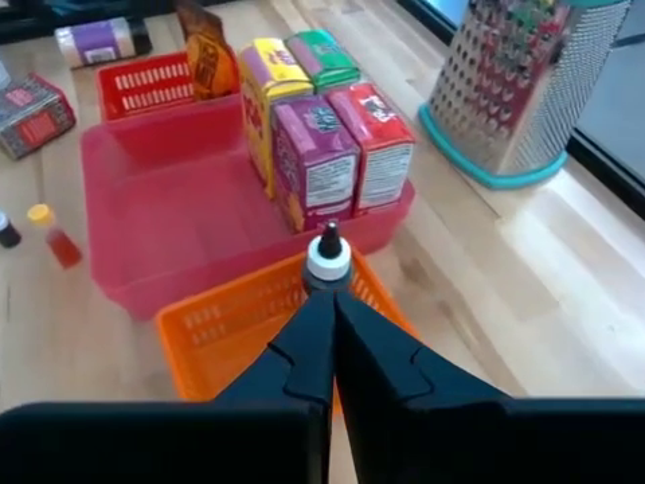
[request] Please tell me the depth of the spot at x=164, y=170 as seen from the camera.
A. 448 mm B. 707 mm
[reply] A
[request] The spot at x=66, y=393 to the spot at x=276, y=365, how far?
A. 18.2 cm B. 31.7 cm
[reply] B
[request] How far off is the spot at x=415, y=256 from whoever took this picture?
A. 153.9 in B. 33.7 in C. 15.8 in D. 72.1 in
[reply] C
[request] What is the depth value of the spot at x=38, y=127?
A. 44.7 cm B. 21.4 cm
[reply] A
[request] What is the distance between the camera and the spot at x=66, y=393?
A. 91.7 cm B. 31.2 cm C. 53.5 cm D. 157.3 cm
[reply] B
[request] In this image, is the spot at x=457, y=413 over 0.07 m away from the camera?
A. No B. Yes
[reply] A
